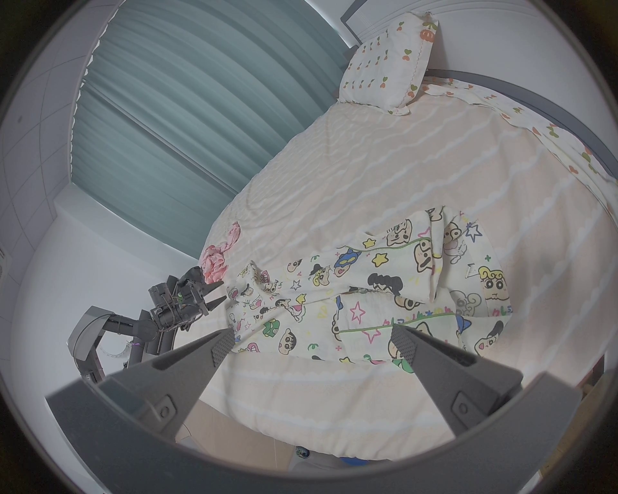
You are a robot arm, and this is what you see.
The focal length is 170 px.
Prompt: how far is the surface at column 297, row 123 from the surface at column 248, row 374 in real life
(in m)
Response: The distance of the surface at column 248, row 374 from the surface at column 297, row 123 is about 1.598m.

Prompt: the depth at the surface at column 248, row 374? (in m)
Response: Along the camera's viewing axis, the surface at column 248, row 374 is 0.317m out.

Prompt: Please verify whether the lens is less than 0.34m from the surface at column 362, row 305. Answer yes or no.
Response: yes

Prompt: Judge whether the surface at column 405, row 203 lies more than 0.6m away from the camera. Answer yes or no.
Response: no

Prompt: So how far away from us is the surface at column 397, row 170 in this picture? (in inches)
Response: The estimated depth of the surface at column 397, row 170 from the camera is 11.9in.

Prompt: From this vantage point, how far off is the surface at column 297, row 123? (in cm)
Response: The z-distance from the camera to the surface at column 297, row 123 is 120.2cm.

